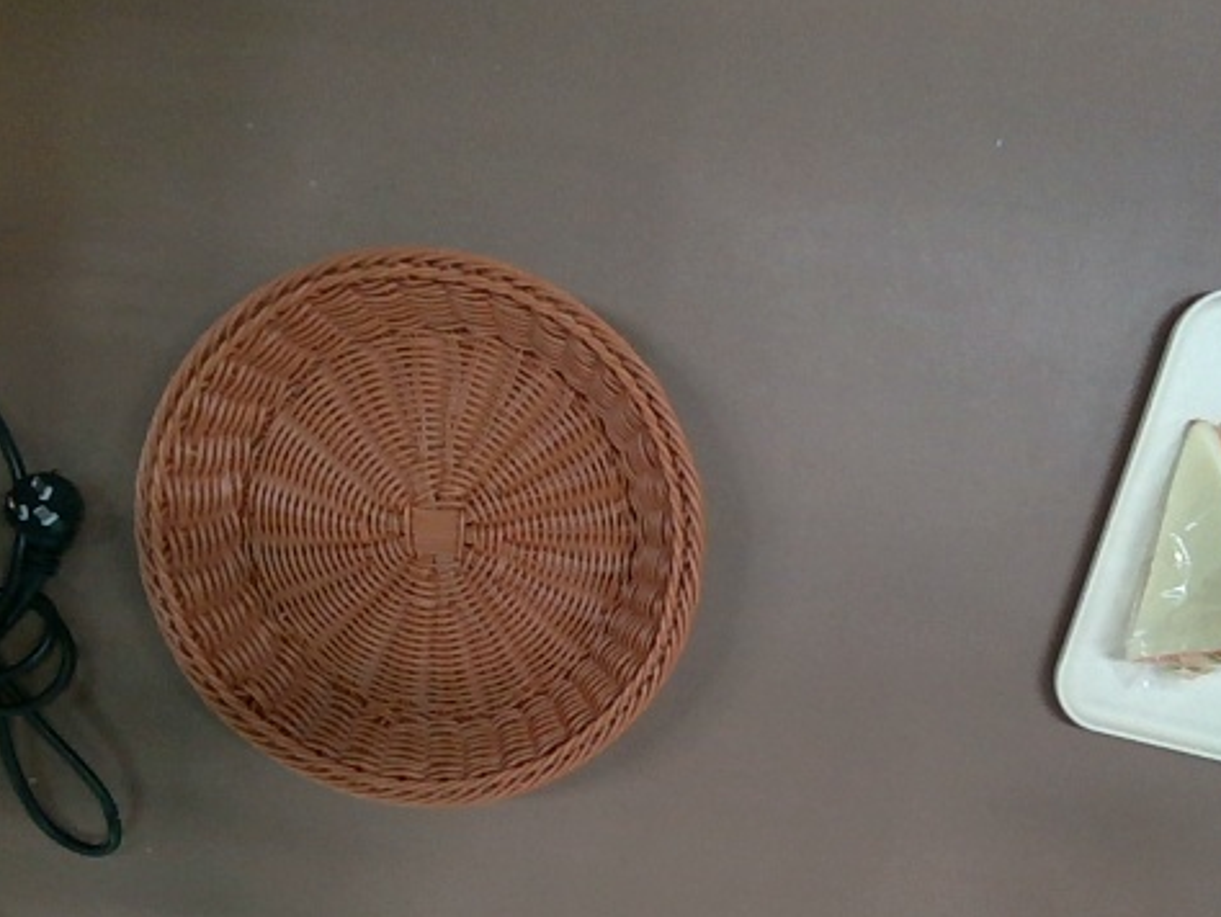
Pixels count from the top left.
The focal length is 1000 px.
Operator: How wide should I open the fingers to get around the basket at pixel column 423, row 534?
Robot: 295 millimetres
